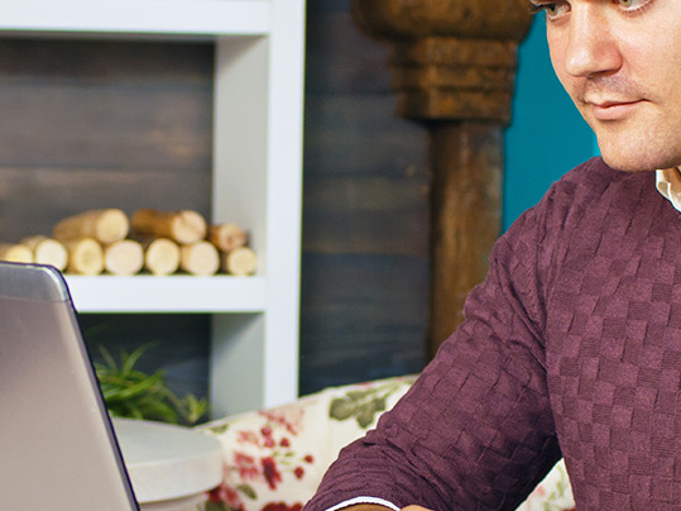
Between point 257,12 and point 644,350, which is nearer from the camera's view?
point 644,350

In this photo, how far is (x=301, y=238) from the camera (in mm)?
3188

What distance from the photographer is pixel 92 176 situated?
312cm

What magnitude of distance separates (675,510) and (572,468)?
0.12m

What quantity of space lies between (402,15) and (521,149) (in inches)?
13.3

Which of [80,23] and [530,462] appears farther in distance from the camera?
[80,23]

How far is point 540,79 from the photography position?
304cm

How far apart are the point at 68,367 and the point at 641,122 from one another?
58 cm

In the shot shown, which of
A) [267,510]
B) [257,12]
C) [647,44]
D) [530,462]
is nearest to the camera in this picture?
[647,44]

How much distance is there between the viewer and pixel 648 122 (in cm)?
121

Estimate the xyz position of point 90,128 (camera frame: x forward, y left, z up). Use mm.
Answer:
(3107, 458, 233)

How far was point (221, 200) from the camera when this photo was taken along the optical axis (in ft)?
10.2

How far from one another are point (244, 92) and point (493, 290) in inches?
63.4

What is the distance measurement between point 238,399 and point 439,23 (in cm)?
75

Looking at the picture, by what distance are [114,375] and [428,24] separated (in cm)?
83

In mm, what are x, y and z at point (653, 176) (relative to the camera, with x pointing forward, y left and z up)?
(1374, -248, 63)

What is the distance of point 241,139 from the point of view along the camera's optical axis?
3.00 meters

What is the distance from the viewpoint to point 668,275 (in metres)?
1.29

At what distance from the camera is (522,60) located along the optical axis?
10.3 feet

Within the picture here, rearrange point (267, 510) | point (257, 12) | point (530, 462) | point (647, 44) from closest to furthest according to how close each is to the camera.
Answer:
point (647, 44), point (530, 462), point (267, 510), point (257, 12)

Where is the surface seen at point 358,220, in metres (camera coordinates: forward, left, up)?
(3.23, -0.03, 0.07)

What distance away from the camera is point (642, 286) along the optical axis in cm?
130
